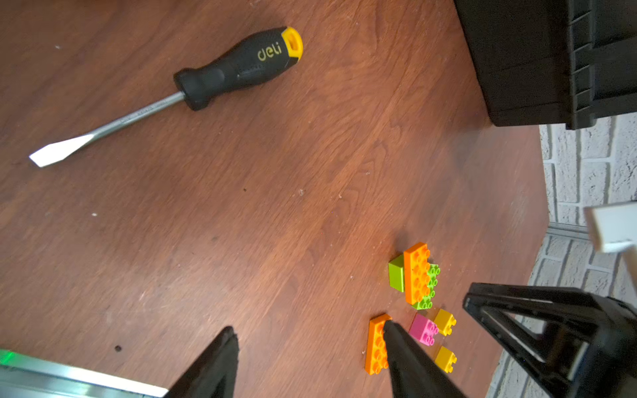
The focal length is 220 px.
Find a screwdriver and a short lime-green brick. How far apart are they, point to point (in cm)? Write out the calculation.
Screwdriver: at (238, 66), depth: about 14.0 cm
Short lime-green brick: at (396, 274), depth: about 27.4 cm
Offset in the image plane: about 22.0 cm
Depth offset = 27.4 - 14.0 = 13.4 cm
Total distance = sqrt(offset in the image plane^2 + depth offset^2) = sqrt(22.0^2 + 13.4^2) = 25.8 cm
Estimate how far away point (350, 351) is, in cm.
26.4
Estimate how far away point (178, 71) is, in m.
0.142
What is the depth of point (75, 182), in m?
0.124
